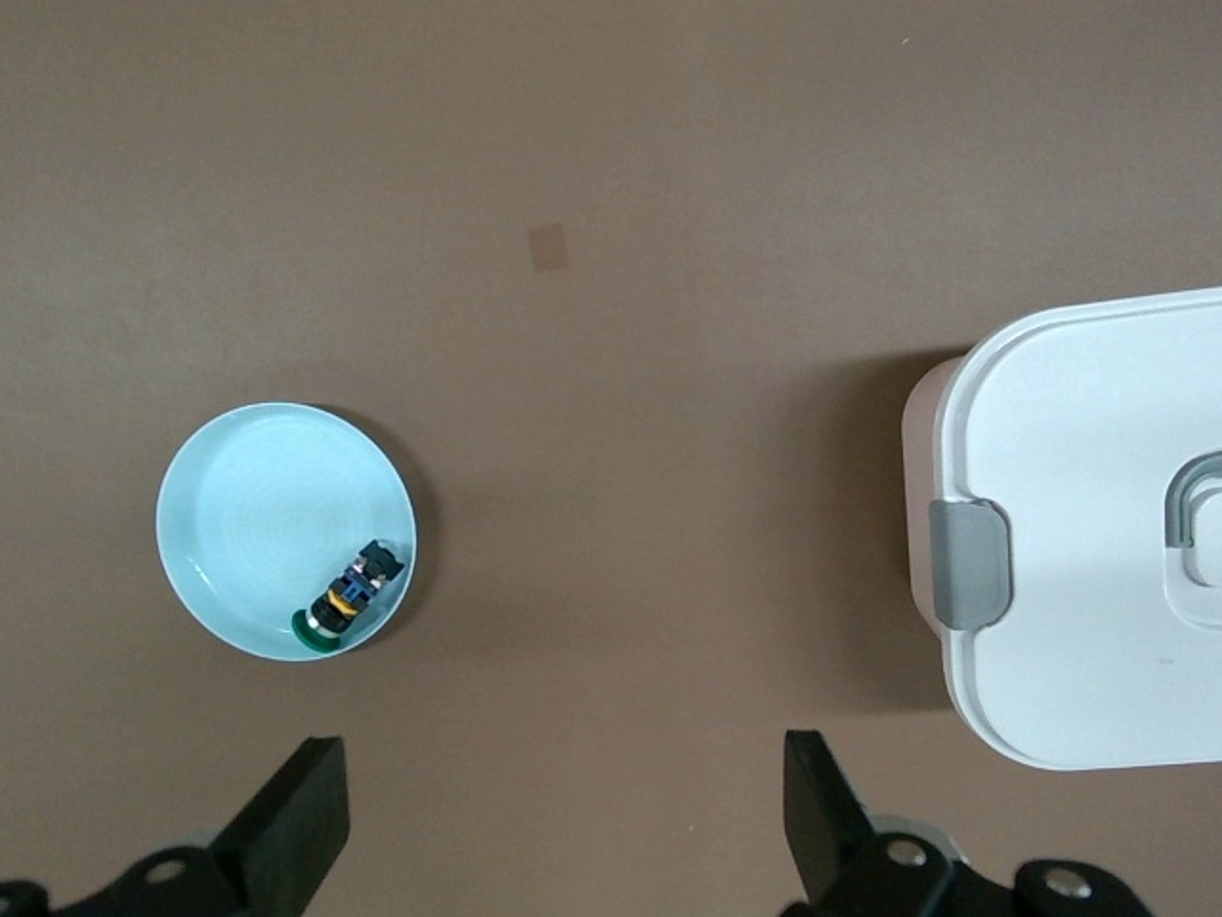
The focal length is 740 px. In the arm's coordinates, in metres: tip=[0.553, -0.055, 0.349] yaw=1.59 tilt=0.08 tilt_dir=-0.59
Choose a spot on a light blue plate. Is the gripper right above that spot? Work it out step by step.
Light blue plate: pixel (277, 491)
Where the gripper would land: (625, 477)
Error right in the image ≈ -0.251 m
Error up in the image ≈ -0.006 m
Image right, in the arm's axes = (cos(yaw), sin(yaw)) = (cos(1.59), sin(1.59)) = (-0.019, 1.000)
Image up, in the arm's axes = (-sin(yaw), cos(yaw)) = (-1.000, -0.019)
Move = error right × image right + error up × image up = -0.251 × (-0.019, 1.000) + (-0.006) × (-1.000, -0.019) = (0.011, -0.251) m
New position = tip + move = (0.553, -0.055) + (0.011, -0.251) = (0.564, -0.306) m
Distance to move = √(0.011² + (-0.251)²) = 0.251 m
Lined up (within 0.02 m)? 0.251 ≥ 0.02, so no
